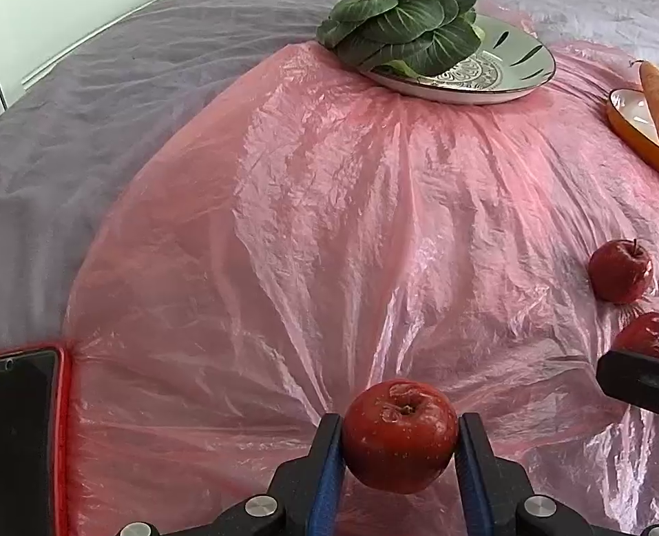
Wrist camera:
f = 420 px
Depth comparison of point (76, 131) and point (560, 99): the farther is point (560, 99).
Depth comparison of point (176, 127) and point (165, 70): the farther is point (165, 70).
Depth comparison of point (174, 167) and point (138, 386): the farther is point (174, 167).
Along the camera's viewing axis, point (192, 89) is 11 in out.
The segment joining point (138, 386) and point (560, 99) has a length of 14 in.
